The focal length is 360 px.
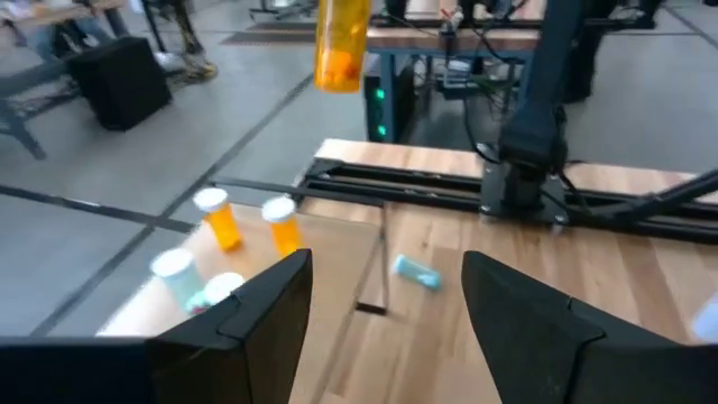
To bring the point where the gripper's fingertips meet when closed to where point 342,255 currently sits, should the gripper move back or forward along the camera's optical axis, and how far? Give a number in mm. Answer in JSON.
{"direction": "forward", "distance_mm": 235}

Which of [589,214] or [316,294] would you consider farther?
[589,214]

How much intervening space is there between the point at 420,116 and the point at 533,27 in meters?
1.17

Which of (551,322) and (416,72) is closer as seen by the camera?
(551,322)

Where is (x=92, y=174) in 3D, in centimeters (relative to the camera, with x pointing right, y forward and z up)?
(-184.2, 246.5, 20.9)

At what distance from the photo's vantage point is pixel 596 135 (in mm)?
2347

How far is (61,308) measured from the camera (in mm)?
1592

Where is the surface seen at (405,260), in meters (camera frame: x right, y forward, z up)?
(0.061, 0.499, -0.077)

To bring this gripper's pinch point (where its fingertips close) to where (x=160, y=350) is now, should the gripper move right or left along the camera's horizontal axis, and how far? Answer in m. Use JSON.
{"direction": "left", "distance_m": 0.030}

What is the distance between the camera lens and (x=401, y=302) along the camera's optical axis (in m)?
0.47

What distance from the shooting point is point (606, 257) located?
0.50 meters

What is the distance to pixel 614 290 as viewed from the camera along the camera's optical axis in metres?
0.46

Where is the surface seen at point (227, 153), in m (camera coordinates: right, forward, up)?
(-0.939, 2.542, 0.363)

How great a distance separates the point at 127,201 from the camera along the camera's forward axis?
7.175 feet

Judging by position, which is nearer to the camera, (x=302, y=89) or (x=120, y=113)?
(x=120, y=113)

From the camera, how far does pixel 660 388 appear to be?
47mm

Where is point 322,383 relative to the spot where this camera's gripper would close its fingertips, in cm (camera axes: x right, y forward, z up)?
(-3.7, 14.4, -10.6)

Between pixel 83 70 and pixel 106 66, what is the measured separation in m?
0.15

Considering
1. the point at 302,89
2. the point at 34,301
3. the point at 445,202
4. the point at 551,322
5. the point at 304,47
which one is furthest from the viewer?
the point at 304,47

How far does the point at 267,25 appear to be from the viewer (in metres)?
5.19

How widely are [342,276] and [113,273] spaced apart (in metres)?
1.85

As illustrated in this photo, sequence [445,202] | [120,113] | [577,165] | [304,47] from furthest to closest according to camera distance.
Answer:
1. [304,47]
2. [120,113]
3. [577,165]
4. [445,202]

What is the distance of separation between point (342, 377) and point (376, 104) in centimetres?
177.0

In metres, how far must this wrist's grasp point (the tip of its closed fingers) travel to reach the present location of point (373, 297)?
0.38

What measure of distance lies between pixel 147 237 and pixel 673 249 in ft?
6.93

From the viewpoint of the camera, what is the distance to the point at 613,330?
6.2 cm

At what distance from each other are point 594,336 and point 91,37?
14.171ft
